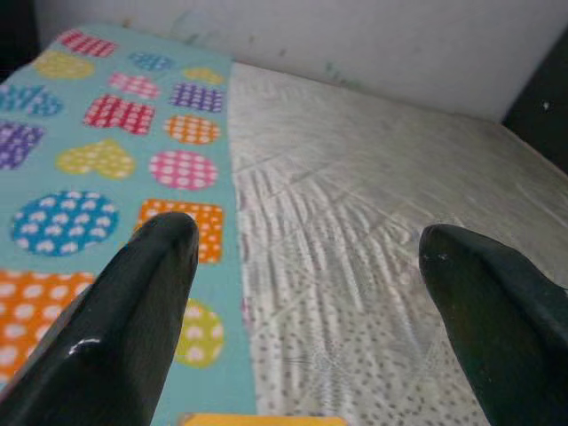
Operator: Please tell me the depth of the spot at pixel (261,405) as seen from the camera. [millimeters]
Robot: 384 millimeters.
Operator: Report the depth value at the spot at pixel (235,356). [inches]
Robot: 16.4 inches.
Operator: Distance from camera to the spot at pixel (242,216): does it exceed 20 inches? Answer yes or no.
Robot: Yes.
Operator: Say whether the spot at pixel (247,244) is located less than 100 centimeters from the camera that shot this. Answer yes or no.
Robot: Yes.
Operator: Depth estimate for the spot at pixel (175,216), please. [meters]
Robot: 0.095 meters.
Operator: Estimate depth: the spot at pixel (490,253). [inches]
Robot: 2.9 inches.
